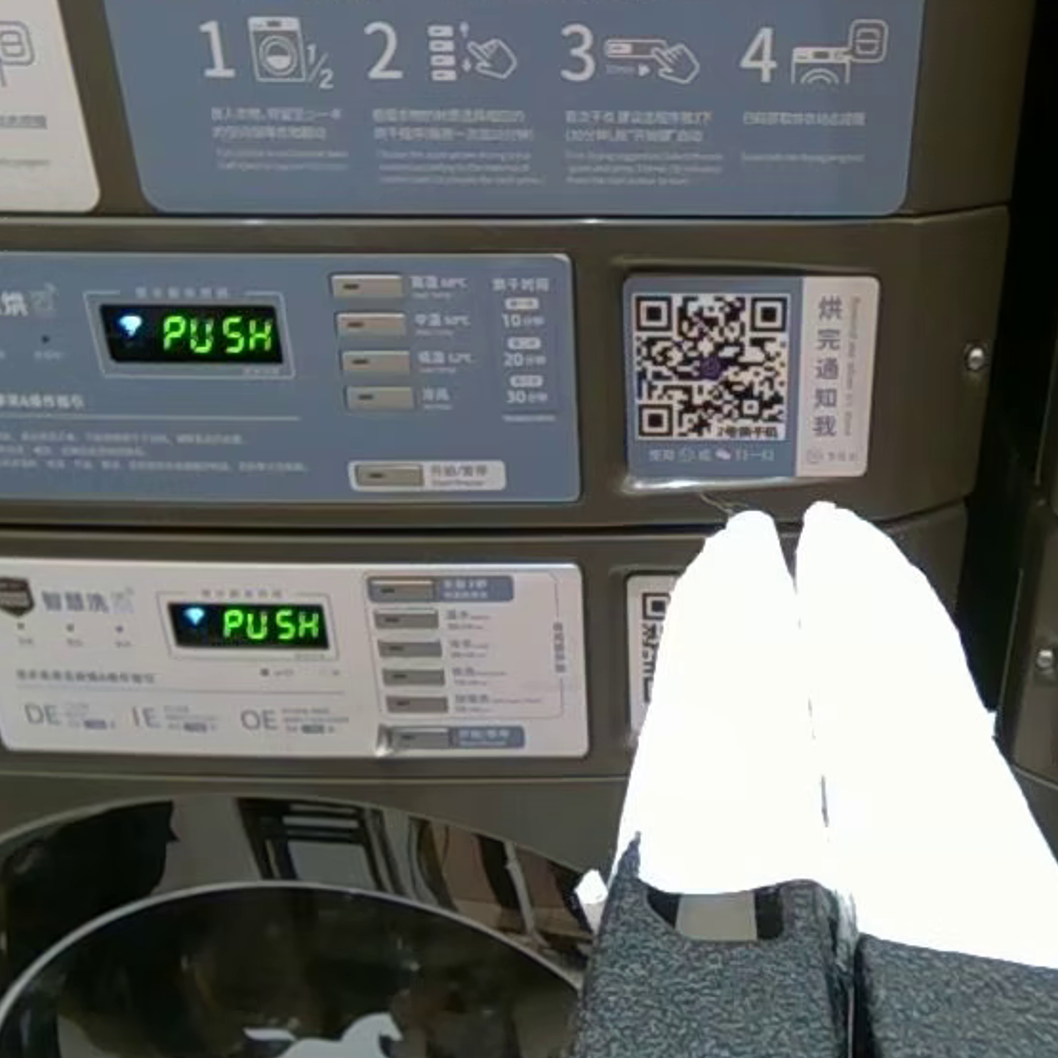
<question>How much is the width of the QR code sticker @ (713, 357)?
Options: 6.2cm | 3.7cm</question>
<answer>6.2cm</answer>
<question>distance from camera to the QR code sticker @ (713, 357)?
Options: 49.4cm | 185.5cm | 95.7cm</question>
<answer>49.4cm</answer>
